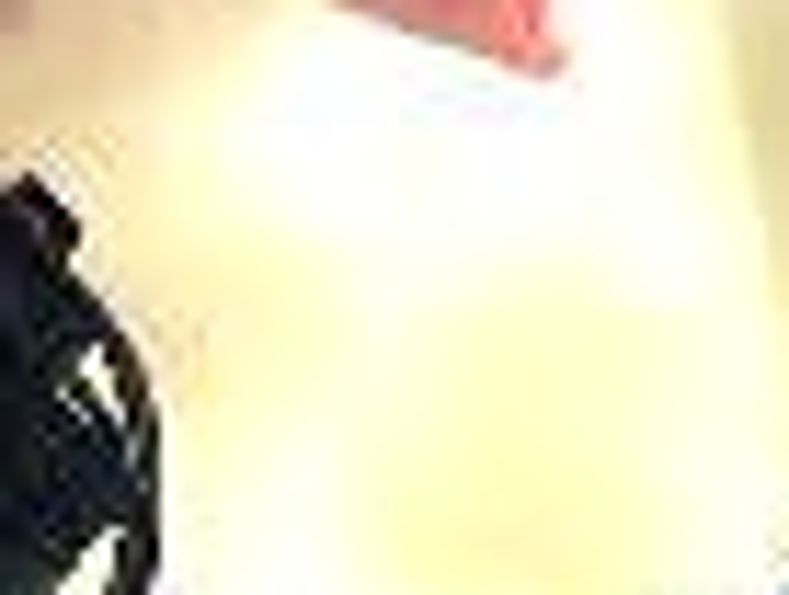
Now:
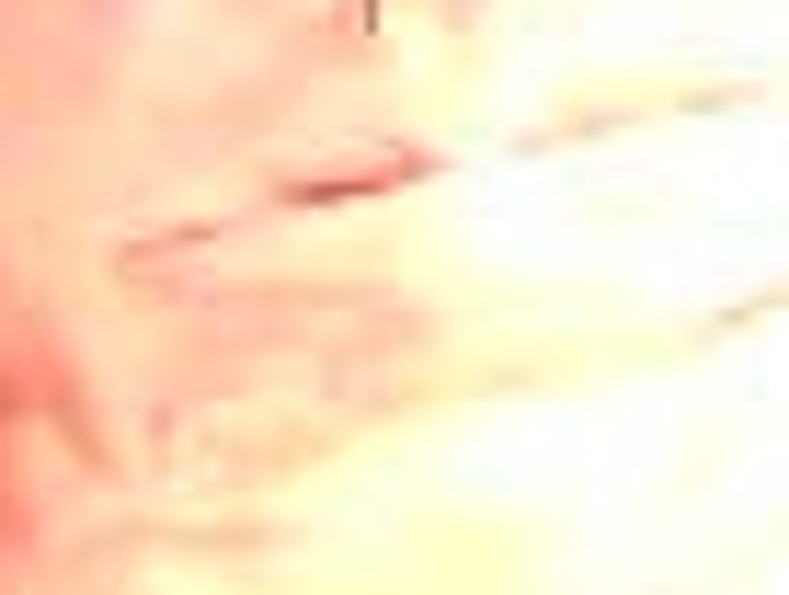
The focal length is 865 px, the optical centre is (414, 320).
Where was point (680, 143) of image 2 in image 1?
out of view
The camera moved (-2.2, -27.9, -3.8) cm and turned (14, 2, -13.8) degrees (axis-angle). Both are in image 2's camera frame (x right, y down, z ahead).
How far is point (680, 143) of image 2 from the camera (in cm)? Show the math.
Same point in image 1: out of view, so can't triangulate
Depth ~ 16.6 cm
